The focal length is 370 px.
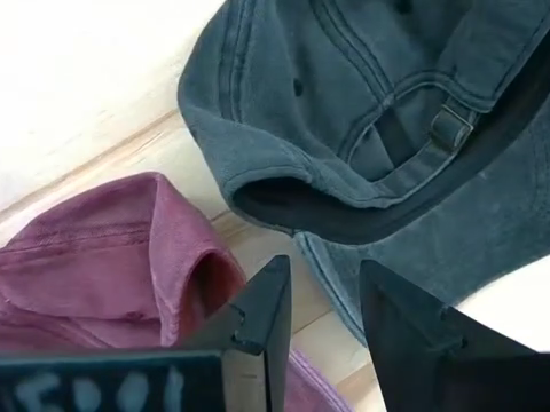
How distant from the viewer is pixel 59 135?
18.0cm

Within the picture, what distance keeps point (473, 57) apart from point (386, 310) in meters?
0.14

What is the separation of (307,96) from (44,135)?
0.13 m

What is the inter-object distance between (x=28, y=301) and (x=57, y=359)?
0.16m

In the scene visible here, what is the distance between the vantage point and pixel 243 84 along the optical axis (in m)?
0.17

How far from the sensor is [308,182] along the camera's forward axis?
0.13 m

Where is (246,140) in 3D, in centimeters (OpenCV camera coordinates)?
(-1.0, -2.3, 13.2)

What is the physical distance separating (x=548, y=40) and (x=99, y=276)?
0.738ft

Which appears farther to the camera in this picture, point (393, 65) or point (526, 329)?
point (526, 329)

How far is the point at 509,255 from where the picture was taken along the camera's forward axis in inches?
8.30

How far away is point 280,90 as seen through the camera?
0.18m

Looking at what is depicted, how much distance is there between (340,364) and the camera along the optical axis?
234 mm

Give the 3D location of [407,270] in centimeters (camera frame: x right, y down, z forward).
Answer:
(7.4, 3.6, 20.2)

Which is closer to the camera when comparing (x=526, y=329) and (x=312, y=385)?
(x=312, y=385)

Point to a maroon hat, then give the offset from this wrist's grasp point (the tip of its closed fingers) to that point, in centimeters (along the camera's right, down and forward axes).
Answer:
(77, 275), offset (-10.6, 1.1, 6.4)

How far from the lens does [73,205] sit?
171mm

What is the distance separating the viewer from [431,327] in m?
0.07

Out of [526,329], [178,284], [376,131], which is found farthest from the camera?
[526,329]
